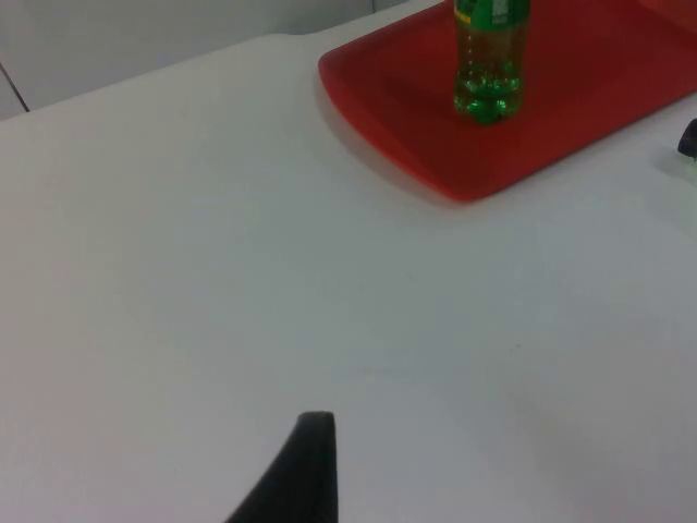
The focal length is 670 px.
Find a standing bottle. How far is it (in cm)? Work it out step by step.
Position in the image: (490, 67)
Endpoints: (457, 62), (522, 62)
Span in the image = 522 - 457 = 65 px
True span ~ 5.4 cm
Distance = focal length * true span / span in the image = 670 * 5.4 / 65 = 55.7 cm
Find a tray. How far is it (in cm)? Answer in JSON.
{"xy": [403, 120], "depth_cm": 61.6}
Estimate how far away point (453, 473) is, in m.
0.407
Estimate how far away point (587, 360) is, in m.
0.445
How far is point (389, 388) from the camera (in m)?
0.448
